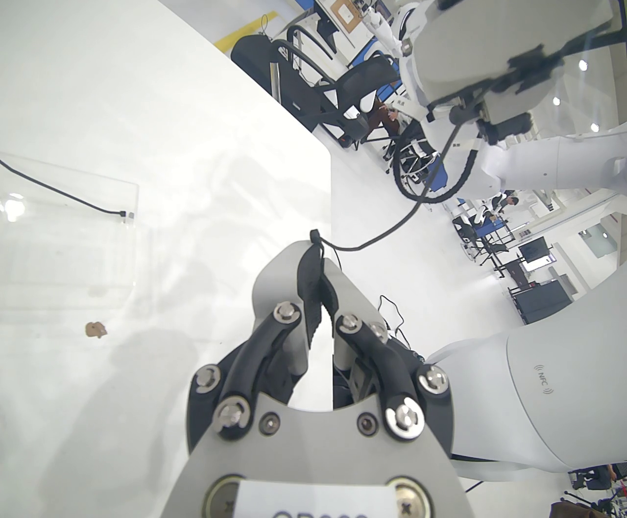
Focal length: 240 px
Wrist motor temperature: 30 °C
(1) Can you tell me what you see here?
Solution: I see my two gripper fingers near the edge of a white table with a clear plastic item and a small brown piece on it, while white robot arms, chairs and desks fill the room beyond.
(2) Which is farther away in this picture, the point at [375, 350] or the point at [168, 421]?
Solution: The more distant is the point at [168, 421].
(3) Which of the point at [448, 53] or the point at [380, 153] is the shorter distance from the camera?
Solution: The point at [448, 53] is in front.
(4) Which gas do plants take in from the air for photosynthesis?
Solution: Carbon dioxide
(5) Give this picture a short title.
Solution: Gripper Beside a White Tabletop
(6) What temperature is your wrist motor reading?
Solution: My wrist motor is at 30 °C.
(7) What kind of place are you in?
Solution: A robotics lab or workshop
